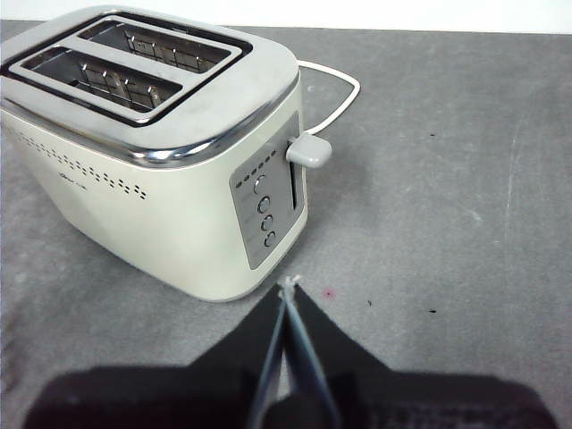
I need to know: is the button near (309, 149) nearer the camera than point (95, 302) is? Yes.
